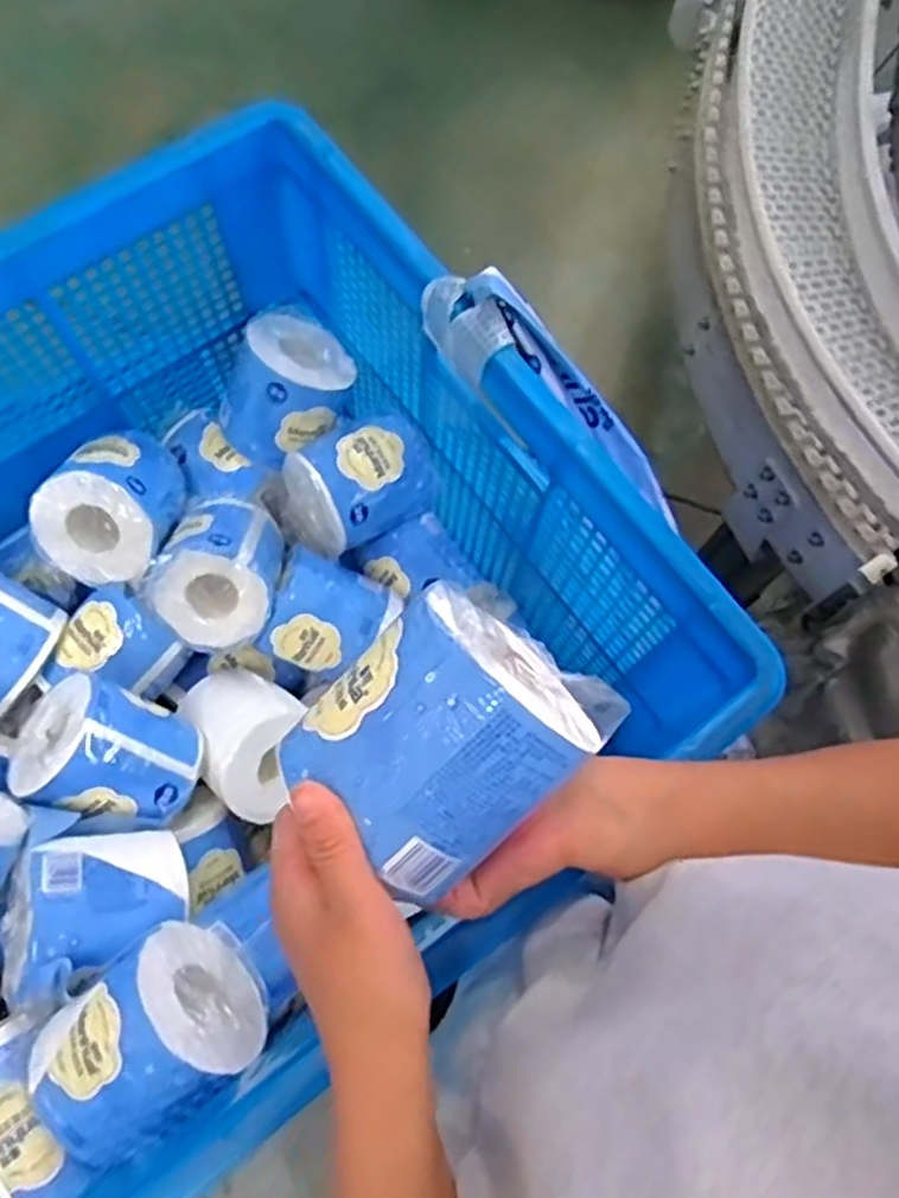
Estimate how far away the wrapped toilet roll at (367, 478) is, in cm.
79.7
